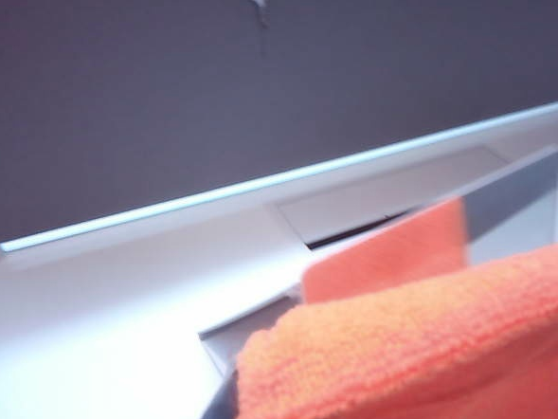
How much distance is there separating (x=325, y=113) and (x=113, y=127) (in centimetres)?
25.4

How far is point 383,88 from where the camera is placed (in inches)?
22.31

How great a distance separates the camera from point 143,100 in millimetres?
441

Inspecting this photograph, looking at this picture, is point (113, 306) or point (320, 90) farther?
point (320, 90)

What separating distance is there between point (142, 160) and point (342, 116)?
0.258 metres

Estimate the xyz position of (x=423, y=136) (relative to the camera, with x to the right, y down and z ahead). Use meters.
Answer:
(0.224, -0.112, 0.659)

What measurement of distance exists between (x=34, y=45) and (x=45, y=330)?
0.830ft

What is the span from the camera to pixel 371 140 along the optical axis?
618mm

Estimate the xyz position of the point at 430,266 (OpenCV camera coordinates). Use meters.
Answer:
(0.074, 0.028, 0.208)

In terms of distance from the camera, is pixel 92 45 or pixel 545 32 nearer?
pixel 92 45

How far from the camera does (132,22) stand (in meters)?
0.394

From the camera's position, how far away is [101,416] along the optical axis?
1.135 ft

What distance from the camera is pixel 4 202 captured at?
442 millimetres

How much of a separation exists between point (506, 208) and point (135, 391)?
31.5 centimetres

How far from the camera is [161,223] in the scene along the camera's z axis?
53.1 cm

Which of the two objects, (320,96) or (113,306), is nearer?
(113,306)

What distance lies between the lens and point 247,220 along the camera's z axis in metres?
0.537
